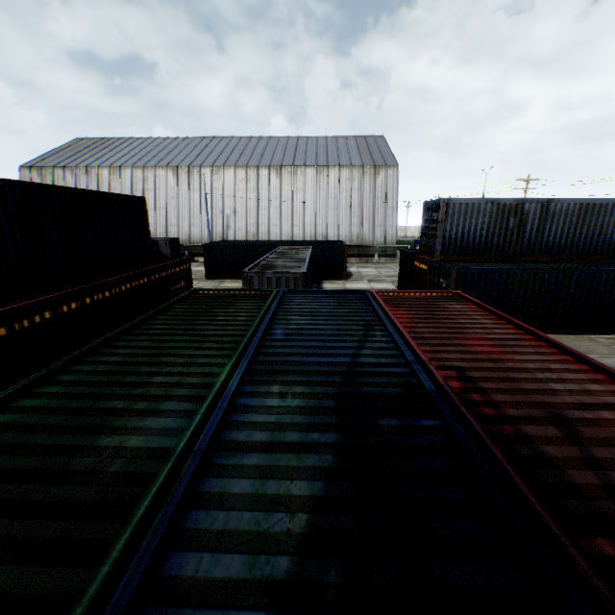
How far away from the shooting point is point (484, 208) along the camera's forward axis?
1498 cm

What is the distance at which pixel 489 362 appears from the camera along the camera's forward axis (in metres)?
4.66

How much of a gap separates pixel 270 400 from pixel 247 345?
172 cm

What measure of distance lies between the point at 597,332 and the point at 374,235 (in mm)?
26650

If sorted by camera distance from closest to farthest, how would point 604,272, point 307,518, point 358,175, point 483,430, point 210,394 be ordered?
point 307,518, point 483,430, point 210,394, point 604,272, point 358,175

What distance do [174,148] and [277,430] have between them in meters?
50.6

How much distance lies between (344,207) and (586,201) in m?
26.0

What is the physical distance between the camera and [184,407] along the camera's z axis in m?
3.52

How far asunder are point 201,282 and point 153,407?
2334 cm

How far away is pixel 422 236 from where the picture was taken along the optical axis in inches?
696

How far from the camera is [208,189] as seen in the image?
38500mm

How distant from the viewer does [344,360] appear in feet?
15.5

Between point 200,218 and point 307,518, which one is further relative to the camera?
point 200,218

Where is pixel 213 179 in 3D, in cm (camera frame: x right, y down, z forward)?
(-1171, -1604, 3844)

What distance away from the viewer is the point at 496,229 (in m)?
15.2

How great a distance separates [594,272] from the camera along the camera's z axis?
1313 cm

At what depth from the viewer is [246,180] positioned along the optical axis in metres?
38.3

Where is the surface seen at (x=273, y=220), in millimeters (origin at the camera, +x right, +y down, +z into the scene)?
(-4264, -10871, 38438)

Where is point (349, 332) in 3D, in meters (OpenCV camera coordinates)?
(0.80, 0.49, 5.88)

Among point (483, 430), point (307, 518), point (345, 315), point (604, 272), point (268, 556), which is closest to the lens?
point (268, 556)

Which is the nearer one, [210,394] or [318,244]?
[210,394]

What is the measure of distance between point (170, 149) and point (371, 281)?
3640 centimetres

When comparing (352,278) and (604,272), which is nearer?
(604,272)
